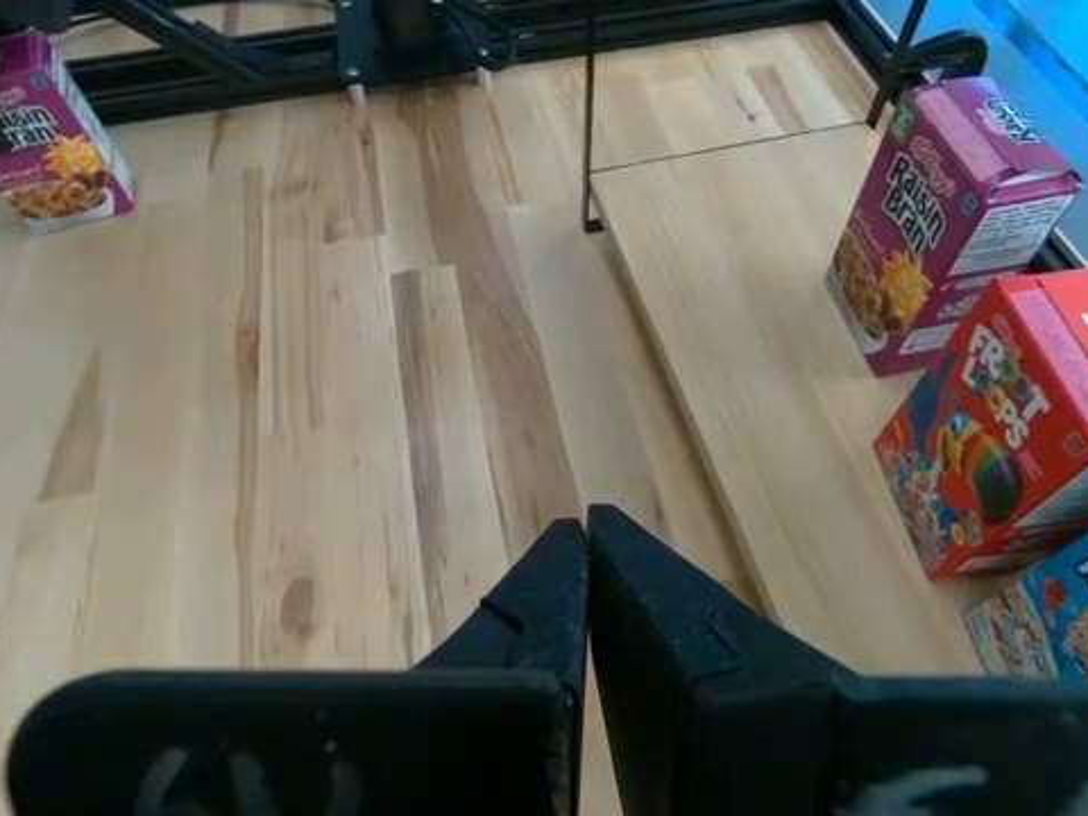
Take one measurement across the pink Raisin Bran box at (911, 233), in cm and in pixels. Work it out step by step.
Real size ≈ 12.3 cm
Opposite edges: (840, 303), (1026, 121)
Apparent size = √((1026 - 840)² + (303 - 121)²) = 260 px
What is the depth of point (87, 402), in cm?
45.7
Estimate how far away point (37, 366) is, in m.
0.475
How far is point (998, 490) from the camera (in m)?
0.271
